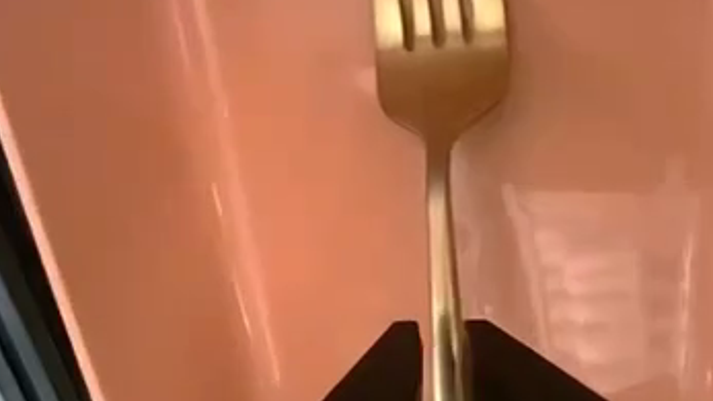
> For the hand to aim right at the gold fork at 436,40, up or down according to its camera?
up
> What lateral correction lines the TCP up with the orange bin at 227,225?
left 4.9 cm
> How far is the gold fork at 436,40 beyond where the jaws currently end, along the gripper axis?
4.1 cm
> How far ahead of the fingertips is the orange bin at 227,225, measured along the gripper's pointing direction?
6.5 cm
